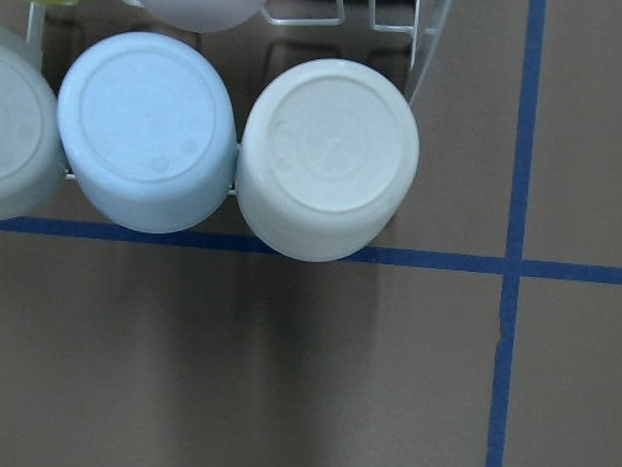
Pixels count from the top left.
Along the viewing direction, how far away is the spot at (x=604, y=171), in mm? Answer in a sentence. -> In this image, the depth of the spot at (x=604, y=171) is roughly 334 mm.
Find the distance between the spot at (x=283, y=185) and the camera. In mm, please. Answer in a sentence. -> The range from the camera to the spot at (x=283, y=185) is 184 mm.
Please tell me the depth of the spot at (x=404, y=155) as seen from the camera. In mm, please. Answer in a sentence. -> The spot at (x=404, y=155) has a depth from the camera of 186 mm.
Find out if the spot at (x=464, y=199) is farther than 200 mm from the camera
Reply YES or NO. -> YES
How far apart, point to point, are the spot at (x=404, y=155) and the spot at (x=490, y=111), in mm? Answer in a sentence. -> Between the spot at (x=404, y=155) and the spot at (x=490, y=111), the distance is 177 mm.
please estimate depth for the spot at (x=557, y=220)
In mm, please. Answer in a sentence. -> The camera is separated from the spot at (x=557, y=220) by 335 mm.
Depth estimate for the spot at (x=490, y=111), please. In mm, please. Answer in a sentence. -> The depth at the spot at (x=490, y=111) is 339 mm.
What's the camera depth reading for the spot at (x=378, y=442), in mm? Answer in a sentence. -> The distance from the camera to the spot at (x=378, y=442) is 338 mm.
